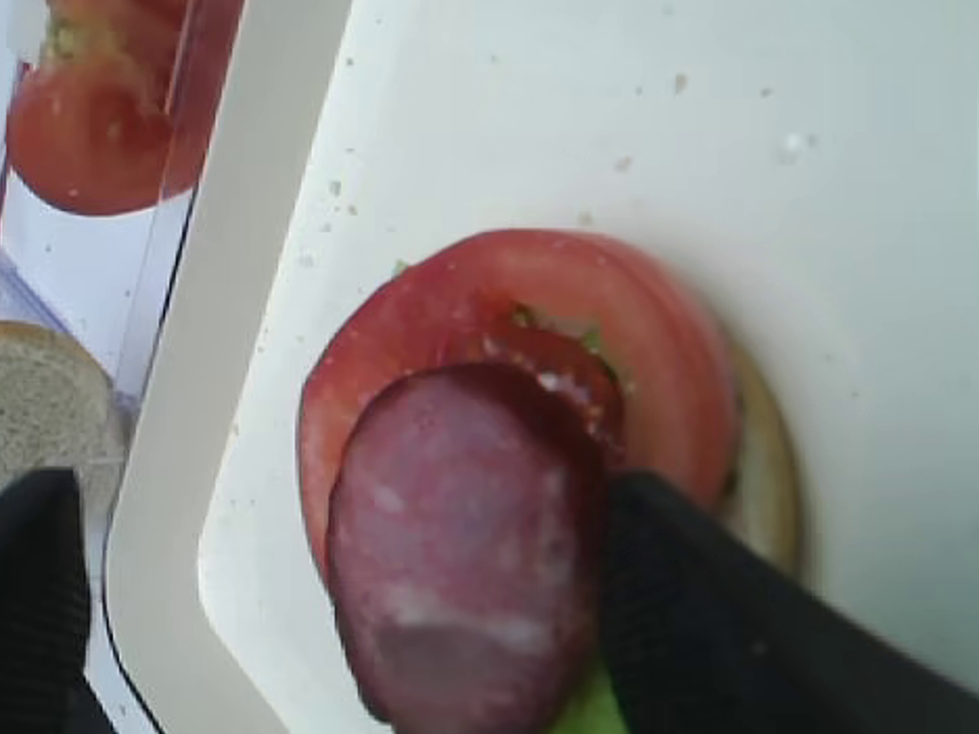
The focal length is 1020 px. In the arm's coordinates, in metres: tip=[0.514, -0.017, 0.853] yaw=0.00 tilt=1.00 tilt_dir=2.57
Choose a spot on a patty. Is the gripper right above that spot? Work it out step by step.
Patty: pixel (467, 559)
Spot straight below the gripper: (538, 524)
Gap right in the picture ~ -0.011 m
Gap up in the picture ~ -0.006 m
Picture right, in the arm's axes = (cos(yaw), sin(yaw)) = (cos(0.00), sin(0.00)) = (1.000, 0.000)
Picture up, in the arm's axes = (-sin(yaw), cos(yaw)) = (0.000, 1.000)
Move = gap right * picture right + gap up * picture up = -0.011 * (1.000, 0.000) + (-0.006) * (0.000, 1.000) = (-0.011, -0.006) m
Target = tip + move = (0.514, -0.017) + (-0.011, -0.006) = (0.503, -0.023) m
Length of the move = sqrt((-0.011)**2 + (-0.006)**2) = 0.013 m
Lined up (within 0.02 m)? 0.013 < 0.02, so yes
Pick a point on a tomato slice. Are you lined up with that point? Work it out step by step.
Tomato slice: pixel (593, 339)
Spot straight below the gripper: (538, 524)
Gap right in the picture ~ -0.006 m (measured in the arm's xy plane; from this camera angle, the point appears right of the landing spot)
Gap up in the picture ~ 0.025 m
Picture right, in the arm's axes = (cos(yaw), sin(yaw)) = (cos(0.00), sin(0.00)) = (1.000, 0.000)
Picture up, in the arm's axes = (-sin(yaw), cos(yaw)) = (0.000, 1.000)
Move = gap right * picture right + gap up * picture up = -0.006 * (1.000, 0.000) + 0.025 * (0.000, 1.000) = (-0.006, 0.025) m
Target = tip + move = (0.514, -0.017) + (-0.006, 0.025) = (0.508, 0.008) m
Length of the move = sqrt((-0.006)**2 + 0.025**2) = 0.026 m
Lined up (within 0.02 m)? 0.026 >= 0.02, so no
